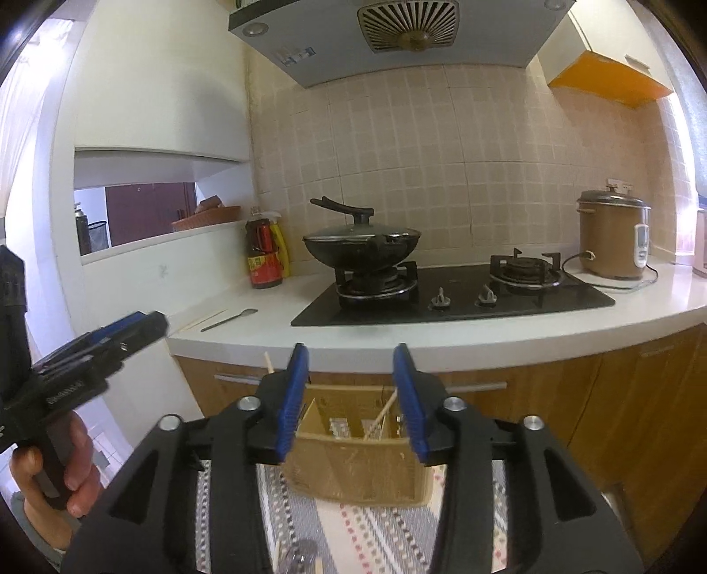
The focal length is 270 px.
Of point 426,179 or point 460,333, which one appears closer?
point 460,333

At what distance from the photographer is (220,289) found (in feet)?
2.655

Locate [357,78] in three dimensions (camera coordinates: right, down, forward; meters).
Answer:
(0.021, -0.784, 0.801)

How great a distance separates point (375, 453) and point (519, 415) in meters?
0.388

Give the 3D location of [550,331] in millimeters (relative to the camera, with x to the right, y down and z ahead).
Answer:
(333, 74, 363)

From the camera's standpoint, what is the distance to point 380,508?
0.245 metres

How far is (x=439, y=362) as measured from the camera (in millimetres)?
407

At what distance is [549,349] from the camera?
35.4 cm

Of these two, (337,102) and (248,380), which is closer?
(248,380)

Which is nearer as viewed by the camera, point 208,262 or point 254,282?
point 208,262

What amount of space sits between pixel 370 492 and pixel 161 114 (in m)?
0.955

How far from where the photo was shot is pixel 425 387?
8.9cm

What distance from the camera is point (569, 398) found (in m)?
0.387

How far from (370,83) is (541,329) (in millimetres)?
960

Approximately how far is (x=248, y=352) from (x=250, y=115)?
3.244ft

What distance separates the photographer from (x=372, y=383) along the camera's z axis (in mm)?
453

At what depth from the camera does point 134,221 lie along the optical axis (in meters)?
1.245

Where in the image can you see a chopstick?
(379, 417)
